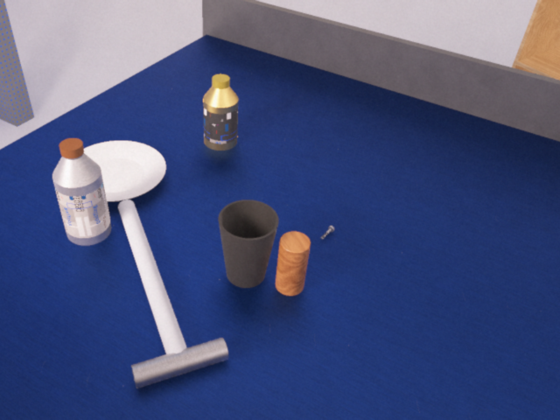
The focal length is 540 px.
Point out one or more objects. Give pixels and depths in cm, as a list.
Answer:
- plate [127,168]: 91.1 cm
- cup [247,251]: 67.6 cm
- hammer [164,315]: 65.7 cm
- cylinder [292,262]: 68.8 cm

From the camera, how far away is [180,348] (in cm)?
62.3

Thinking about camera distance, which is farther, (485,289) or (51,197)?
(51,197)

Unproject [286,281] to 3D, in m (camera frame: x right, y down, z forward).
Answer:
(0.008, 0.095, 0.713)

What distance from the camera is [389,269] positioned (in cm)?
78.4

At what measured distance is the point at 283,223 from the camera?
841mm

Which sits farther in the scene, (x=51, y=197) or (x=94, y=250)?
(x=51, y=197)

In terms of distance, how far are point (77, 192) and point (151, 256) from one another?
0.433ft

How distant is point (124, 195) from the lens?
0.843 m

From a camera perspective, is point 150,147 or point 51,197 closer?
point 51,197

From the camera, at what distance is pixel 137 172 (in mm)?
904

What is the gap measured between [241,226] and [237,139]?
1.035 feet

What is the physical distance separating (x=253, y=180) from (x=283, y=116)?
0.222m

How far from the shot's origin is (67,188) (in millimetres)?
702

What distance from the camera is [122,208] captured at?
0.804 m

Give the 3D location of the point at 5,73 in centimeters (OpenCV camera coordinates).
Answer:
(-118.3, -59.1, 225.4)

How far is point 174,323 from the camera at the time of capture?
2.139 ft

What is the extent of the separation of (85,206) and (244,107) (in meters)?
0.472
